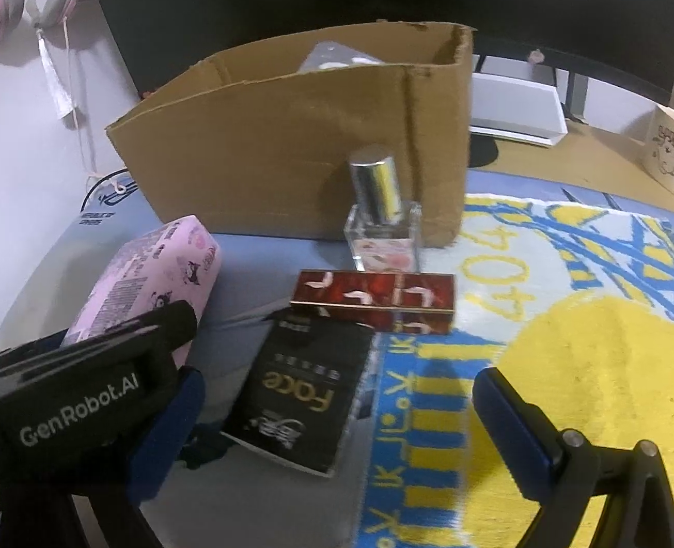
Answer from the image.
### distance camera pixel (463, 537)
8.1 cm

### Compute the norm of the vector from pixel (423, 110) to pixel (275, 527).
17.4 cm

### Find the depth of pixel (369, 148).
12.3 cm

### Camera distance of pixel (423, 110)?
10.9 cm

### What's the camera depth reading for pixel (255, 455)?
11.8 cm

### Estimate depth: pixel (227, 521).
9.7 cm

